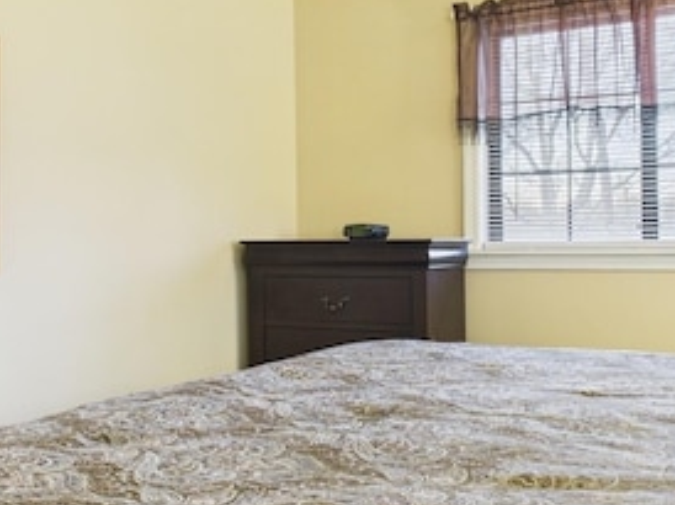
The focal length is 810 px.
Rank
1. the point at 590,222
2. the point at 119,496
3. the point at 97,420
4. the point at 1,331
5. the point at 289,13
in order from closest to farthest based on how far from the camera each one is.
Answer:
the point at 119,496
the point at 97,420
the point at 1,331
the point at 590,222
the point at 289,13

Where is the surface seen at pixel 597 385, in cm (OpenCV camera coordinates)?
(57, 29, 174)

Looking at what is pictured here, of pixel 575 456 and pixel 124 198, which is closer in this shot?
pixel 575 456

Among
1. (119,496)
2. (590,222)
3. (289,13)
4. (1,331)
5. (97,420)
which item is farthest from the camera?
(289,13)

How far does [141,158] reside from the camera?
3336mm

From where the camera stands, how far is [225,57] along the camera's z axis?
3812mm

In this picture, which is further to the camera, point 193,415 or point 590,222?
point 590,222

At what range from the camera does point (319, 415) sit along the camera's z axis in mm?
1506

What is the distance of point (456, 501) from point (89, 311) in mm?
2388

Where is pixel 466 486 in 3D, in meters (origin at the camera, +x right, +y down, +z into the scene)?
(0.17, 0.31, 1.04)

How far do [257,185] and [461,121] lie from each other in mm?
1030

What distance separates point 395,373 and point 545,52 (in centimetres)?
218

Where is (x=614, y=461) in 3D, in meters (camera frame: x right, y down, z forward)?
(0.39, 0.30, 1.12)

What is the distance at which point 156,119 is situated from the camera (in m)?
3.42

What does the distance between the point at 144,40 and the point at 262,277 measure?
1132 millimetres

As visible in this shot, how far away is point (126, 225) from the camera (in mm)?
3261

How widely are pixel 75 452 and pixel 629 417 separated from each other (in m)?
0.93

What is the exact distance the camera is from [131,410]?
59.4 inches

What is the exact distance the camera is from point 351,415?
4.98 ft

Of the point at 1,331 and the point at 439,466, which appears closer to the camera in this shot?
the point at 439,466

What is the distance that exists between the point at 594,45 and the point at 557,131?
0.39m

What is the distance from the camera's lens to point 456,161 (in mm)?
3815

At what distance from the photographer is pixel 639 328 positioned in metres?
3.43
